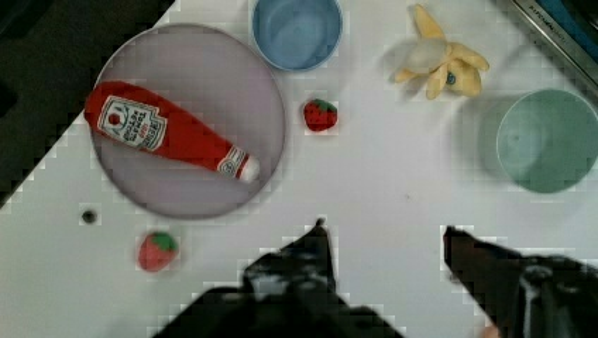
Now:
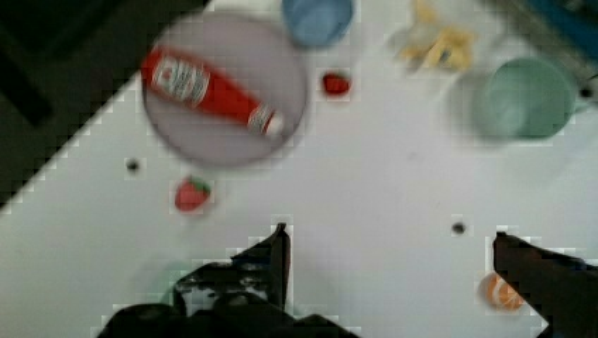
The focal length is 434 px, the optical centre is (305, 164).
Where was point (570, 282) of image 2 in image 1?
on the gripper
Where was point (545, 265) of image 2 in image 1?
on the gripper
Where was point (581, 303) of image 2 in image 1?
on the gripper
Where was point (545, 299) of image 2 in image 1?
on the gripper
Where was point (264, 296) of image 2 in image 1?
on the gripper
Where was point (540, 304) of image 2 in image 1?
on the gripper
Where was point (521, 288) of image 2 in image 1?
on the gripper
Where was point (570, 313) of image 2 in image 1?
on the gripper
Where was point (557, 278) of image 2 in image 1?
on the gripper
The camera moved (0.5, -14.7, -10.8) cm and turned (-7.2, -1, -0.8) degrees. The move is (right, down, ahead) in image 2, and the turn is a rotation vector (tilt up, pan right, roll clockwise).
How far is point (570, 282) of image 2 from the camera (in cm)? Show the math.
Same point in image 1: it moves with the camera, so can't triangulate
Depth by eye ≈ 12.7 cm
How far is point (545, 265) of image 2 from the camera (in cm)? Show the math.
Same point in image 1: it moves with the camera, so can't triangulate
Depth by eye ≈ 13.9 cm
